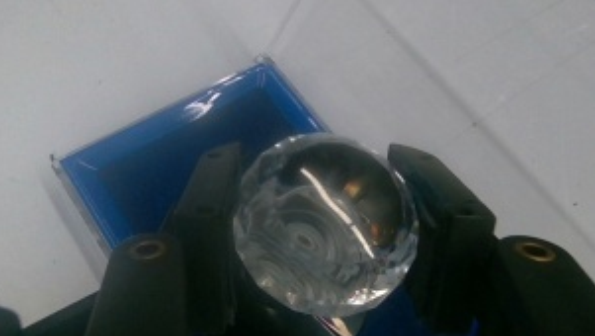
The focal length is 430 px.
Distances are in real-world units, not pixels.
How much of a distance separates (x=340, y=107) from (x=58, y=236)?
0.119 meters

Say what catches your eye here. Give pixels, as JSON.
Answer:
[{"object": "blue-lined clear box", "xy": [149, 165]}, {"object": "faceted glass knob", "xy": [327, 224]}]

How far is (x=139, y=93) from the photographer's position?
16.7 cm

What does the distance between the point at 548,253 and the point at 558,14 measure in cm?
22.7

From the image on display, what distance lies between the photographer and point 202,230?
0.248 feet

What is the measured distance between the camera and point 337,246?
0.269ft

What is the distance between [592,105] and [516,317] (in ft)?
0.663

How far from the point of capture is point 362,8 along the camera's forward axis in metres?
0.215

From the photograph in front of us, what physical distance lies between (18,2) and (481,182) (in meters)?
0.208

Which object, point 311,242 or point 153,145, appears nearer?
point 311,242

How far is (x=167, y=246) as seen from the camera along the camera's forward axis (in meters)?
0.072

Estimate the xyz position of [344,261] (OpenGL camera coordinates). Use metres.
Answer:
(0.009, -0.018, -0.081)

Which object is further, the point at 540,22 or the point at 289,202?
the point at 540,22

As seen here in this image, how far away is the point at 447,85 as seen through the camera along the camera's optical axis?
20.4 centimetres

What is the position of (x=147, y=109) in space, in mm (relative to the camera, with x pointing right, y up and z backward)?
(-58, 23, -165)

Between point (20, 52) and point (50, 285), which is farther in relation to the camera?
point (20, 52)

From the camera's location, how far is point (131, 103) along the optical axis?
0.540 ft

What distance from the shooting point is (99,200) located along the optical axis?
5.16 inches
